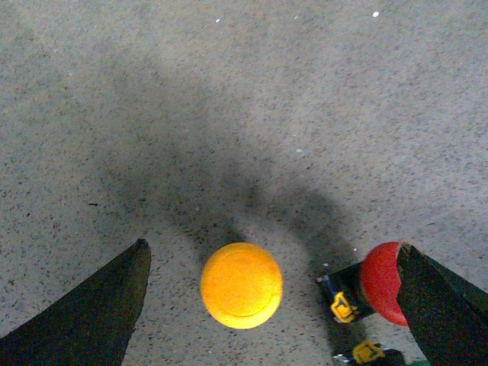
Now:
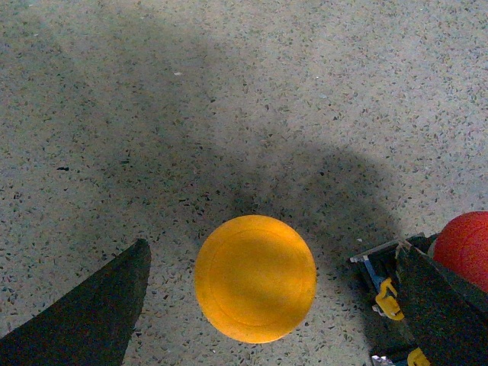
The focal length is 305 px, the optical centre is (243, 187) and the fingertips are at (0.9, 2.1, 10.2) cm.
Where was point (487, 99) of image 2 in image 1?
[426, 154]
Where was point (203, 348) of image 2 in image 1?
[201, 349]
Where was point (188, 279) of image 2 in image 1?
[190, 294]
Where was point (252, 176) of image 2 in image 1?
[241, 213]
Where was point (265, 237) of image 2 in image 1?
[250, 257]
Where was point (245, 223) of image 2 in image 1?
[235, 248]
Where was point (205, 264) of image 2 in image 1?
[207, 274]
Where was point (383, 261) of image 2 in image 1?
[338, 279]
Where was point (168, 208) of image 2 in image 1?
[176, 237]
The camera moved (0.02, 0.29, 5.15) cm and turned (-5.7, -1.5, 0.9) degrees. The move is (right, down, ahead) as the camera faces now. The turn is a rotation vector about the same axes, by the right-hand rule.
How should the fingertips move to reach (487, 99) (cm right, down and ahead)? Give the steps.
In image 1: (426, 154)
Lens distortion: small
With the camera's turn undone = (426, 154) rotated by (5.7, 1.5, -0.9) degrees = (439, 119)
Disparity in x = 439 - 487 = -48 px
Pixels from centre = 439 - 243 = 196 px
Depth = (focal length * move right - pixels from centre * move ahead) / disparity = (305 * 0.02 - 196 * 5.15) / (-48) = (6.1 - 1009.4) / (-48) = -1003.3 / (-48) = 20.9 cm
Right of the camera ≈ 16.9 cm
Down from the camera ≈ -6.1 cm
Offset = (right, down, depth) - fingertips = (16.9, -6.1, 20.9) - (0.9, 2.1, 10.2) = (16.0, -8.2, 10.7) cm
Between the fingers? no
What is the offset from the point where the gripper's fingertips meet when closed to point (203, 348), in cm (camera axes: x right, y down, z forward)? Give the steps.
In image 1: (201, 349)
Lens distortion: small
With the camera's turn undone = (201, 349) rotated by (5.7, 1.5, -0.9) degrees = (213, 312)
Disparity in y = 312 - 348 = -36 px
Pixels from centre = 312 - 187 = 125 px
Depth = (focal length * move down - pixels from centre * move ahead) / disparity = (305 * 0.29 - 125 * 5.15) / (-36) = (88.45 - 643.75) / (-36) = -555.3 / (-36) = 15.4 cm
Right of the camera = (x - centre x) * depth / focal length = (203 - 243) * 15.4 / 305 = -2.0 cm
Down from the camera = (y - centre y) * depth / focal length = (348 - 187) * 15.4 / 305 = 8.1 cm
Offset = (right, down, depth) - fingertips = (-2.0, 8.1, 15.4) - (0.9, 2.1, 10.2) = (-2.9, 6.0, 5.2) cm
Between the fingers? no
